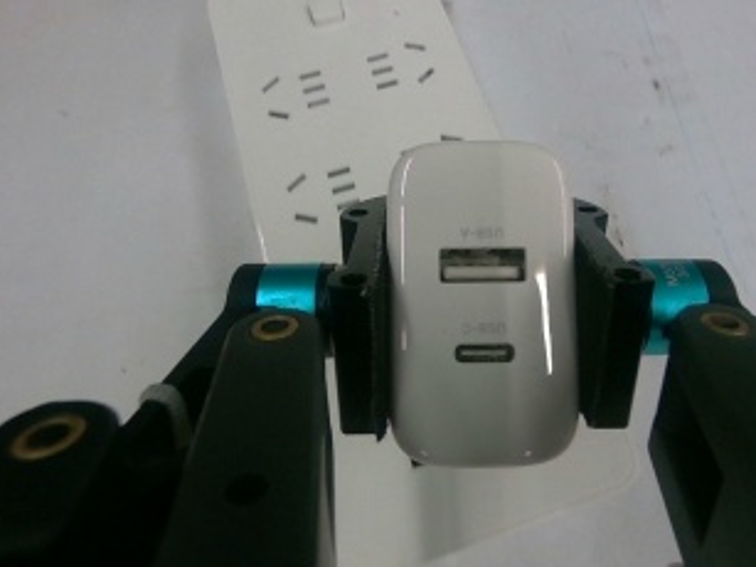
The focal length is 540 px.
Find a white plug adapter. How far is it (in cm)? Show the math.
Position in the image: (478, 205)
Edge pixels: (478, 143), (486, 465)
Span in pixels = √((486 - 478)² + (465 - 143)²) = 322 px
Real span ≈ 6.0 cm
Depth = focal length · real span / span in pixels = 540 · 6.0 / 322 = 10.1 cm
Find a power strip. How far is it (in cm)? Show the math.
Position in the image: (350, 87)
Edge pixels: (235, 132), (473, 79)
Span in pixels = √((473 - 235)² + (132 - 79)²) = 244 px
Real span ≈ 8.5 cm
Depth = focal length · real span / span in pixels = 540 · 8.5 / 244 = 18.8 cm
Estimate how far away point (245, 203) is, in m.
0.20
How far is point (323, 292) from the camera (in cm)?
9.4
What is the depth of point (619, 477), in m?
0.15
